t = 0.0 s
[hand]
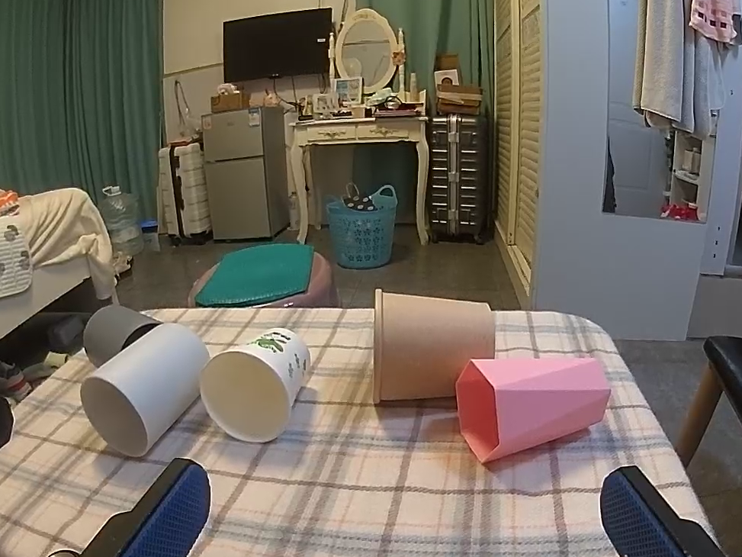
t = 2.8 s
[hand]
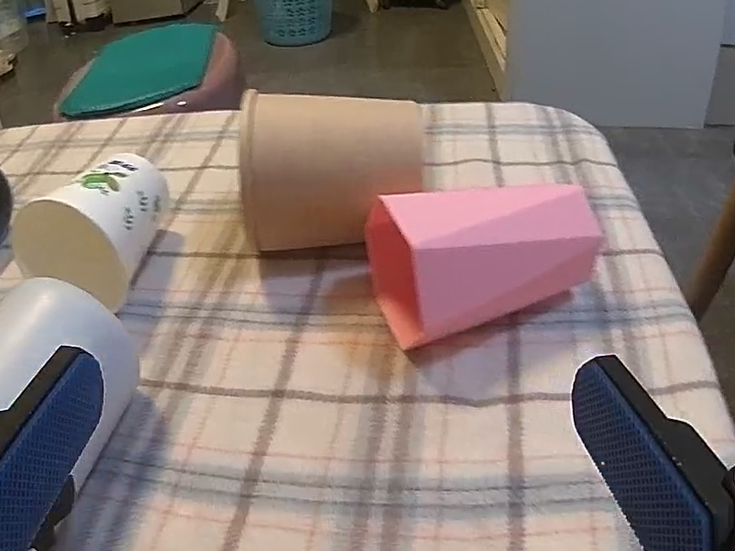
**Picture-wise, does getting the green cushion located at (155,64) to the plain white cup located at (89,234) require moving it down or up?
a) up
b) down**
b)

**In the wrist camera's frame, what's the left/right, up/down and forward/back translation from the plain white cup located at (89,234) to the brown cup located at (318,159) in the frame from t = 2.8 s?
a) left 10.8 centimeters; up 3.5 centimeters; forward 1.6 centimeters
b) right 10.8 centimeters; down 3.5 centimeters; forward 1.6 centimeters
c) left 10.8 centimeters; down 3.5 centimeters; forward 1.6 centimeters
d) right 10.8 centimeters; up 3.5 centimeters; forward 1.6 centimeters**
d)

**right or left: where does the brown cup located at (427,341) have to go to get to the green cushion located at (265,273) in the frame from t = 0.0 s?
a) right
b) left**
b)

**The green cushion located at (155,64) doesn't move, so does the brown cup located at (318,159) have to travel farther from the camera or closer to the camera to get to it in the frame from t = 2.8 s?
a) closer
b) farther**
b)

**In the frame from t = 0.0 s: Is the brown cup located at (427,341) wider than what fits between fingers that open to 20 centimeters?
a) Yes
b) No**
b)

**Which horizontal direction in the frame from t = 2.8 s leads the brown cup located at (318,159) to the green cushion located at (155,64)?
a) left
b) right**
a)

